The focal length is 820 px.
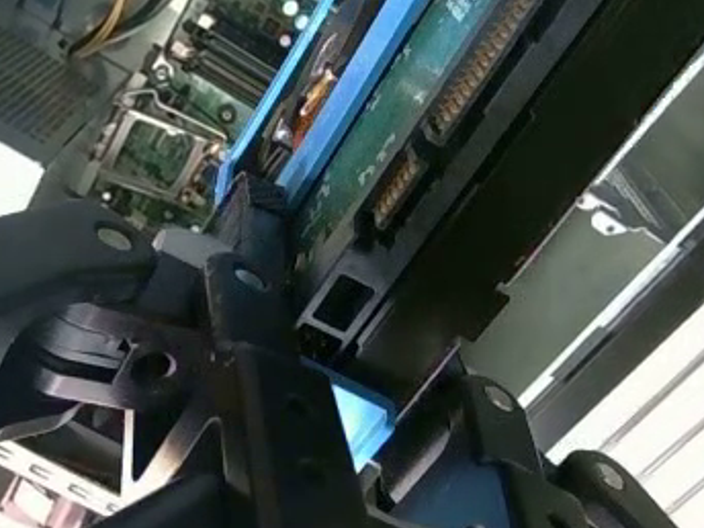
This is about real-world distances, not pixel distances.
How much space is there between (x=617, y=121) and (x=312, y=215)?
54 mm

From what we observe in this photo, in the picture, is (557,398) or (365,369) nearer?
(365,369)

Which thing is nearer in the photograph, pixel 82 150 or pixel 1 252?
pixel 1 252

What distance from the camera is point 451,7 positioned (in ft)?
0.412

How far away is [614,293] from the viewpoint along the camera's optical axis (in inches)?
13.99

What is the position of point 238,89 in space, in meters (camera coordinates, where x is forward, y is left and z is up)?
(0.456, 0.064, 0.097)

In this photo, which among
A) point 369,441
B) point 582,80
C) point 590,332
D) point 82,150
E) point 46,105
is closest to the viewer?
point 582,80

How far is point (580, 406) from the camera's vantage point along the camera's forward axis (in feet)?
1.201

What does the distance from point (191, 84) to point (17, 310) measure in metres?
0.392

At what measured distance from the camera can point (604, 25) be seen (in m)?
0.108

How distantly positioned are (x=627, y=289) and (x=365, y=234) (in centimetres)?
25.3

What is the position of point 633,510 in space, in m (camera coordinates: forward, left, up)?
(0.115, -0.039, -0.034)

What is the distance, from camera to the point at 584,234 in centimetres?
44.6

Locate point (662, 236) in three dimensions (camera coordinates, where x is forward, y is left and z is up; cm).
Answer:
(34.7, -12.6, 1.1)

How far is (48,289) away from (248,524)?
38 millimetres

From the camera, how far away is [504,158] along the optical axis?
11.6cm

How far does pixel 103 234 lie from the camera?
0.105 metres

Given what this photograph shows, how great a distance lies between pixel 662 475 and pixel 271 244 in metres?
0.550

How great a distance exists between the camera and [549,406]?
0.367 metres

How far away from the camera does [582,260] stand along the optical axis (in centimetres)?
42.6

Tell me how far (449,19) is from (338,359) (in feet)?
0.178

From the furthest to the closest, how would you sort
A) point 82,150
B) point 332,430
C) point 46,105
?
point 82,150 > point 46,105 > point 332,430

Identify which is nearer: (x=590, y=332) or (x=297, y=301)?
(x=297, y=301)
